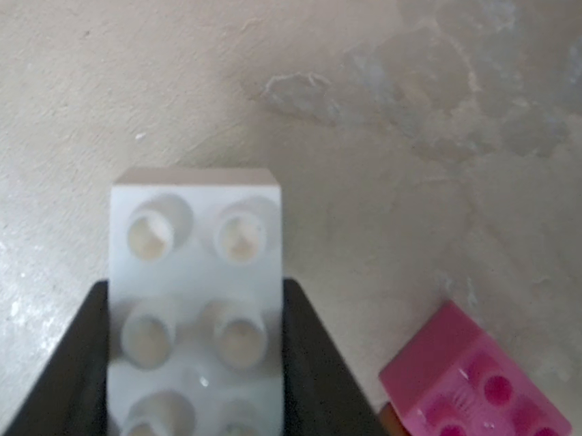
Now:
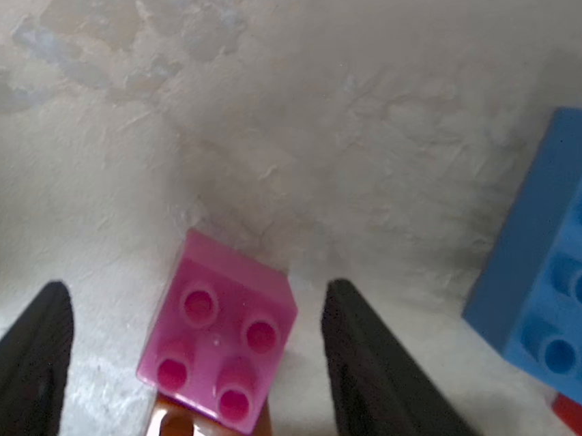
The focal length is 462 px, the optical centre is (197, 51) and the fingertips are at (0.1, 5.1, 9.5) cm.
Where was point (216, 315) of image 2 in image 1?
[510, 406]
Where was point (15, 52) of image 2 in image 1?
[341, 70]
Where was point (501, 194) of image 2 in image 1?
out of view
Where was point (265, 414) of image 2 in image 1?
out of view
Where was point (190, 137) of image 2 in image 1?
[478, 217]
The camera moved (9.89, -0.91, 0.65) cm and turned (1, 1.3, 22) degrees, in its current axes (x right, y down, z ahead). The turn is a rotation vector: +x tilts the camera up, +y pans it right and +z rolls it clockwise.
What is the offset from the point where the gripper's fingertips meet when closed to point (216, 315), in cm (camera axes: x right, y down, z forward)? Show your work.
Same point in image 1: (510, 406)
Lens distortion: small
Without the rotation = (510, 406) rotated by (-1, -1.3, -22) degrees = (609, 271)
Shift in x = 609 - 216 = 393 px
Pixels from centre = 609 - 197 = 412 px
Depth = (focal length * move right - pixels from centre * move ahead) / shift = (462 * 9.89 - 412 * 0.65) / 393 = (4569.18 - 267.8) / 393 = 4301.38 / 393 = 10.9 cm
Right of the camera ≈ 0.5 cm
Down from the camera ≈ 5.8 cm
From the fingertips = (right, down, depth) - fingertips = (0.5, 5.8, 10.9) - (0.1, 5.1, 9.5) = (0.4, 0.7, 1.4) cm
Between the fingers? maybe
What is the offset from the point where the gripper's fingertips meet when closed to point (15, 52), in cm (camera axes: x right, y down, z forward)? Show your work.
Same point in image 1: (341, 70)
Lens distortion: small
Without the rotation = (341, 70) rotated by (-1, -1.3, -22) degrees = (328, 25)
Shift in x = 328 - 15 = 313 px
Pixels from centre = 328 - 197 = 131 px
Depth = (focal length * move right - pixels from centre * move ahead) / shift = (462 * 9.89 - 131 * 0.65) / 313 = (4569.18 - 85.15) / 313 = 4484.03 / 313 = 14.3 cm
Right of the camera = (x - centre x) * depth / focal length = (15 - 197) * 14.3 / 462 = -5.6 cm
Down from the camera = (y - centre y) * depth / focal length = (52 - 51) * 14.3 / 462 = 0.0 cm
From the fingertips = (right, down, depth) - fingertips = (-5.6, 0.0, 14.3) - (0.1, 5.1, 9.5) = (-5.7, -5.1, 4.8) cm
Between the fingers? no
